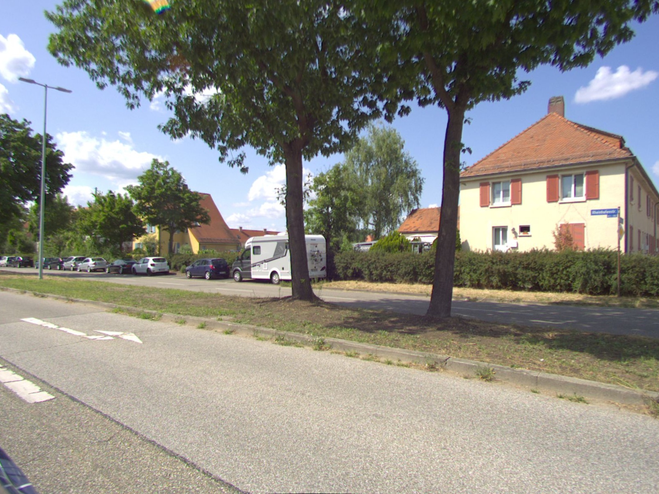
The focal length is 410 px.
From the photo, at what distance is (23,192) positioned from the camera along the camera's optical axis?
98.5 ft

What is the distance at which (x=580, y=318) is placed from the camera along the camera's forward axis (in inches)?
417

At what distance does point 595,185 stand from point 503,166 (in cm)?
491

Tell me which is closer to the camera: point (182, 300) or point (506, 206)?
point (182, 300)

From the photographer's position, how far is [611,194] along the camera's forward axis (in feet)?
70.4

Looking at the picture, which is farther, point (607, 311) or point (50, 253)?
point (50, 253)

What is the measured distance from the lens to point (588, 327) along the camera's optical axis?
884 centimetres

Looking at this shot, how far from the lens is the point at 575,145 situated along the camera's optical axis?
23.4m

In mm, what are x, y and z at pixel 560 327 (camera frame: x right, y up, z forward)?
(4872, -1646, 8843)

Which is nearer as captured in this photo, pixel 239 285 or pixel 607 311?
pixel 607 311

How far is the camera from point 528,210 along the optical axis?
24.0m

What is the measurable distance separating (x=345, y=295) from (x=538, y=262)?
782 cm

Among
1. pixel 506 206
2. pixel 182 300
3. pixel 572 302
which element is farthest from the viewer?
pixel 506 206

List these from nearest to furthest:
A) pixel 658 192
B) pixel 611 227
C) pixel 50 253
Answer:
pixel 611 227
pixel 658 192
pixel 50 253

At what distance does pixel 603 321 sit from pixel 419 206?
2581cm

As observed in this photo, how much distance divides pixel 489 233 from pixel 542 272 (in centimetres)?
877

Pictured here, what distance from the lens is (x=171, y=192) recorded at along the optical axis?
3731cm

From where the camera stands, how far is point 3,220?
2882cm

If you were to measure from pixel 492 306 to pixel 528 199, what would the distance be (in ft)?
43.7

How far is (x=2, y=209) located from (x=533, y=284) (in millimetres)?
33118

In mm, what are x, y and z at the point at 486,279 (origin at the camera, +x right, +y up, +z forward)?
(6806, -1380, 18122)

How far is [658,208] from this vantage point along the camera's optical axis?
1518 inches

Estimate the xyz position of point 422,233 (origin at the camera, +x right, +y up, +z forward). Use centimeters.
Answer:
(713, 101, 3171)
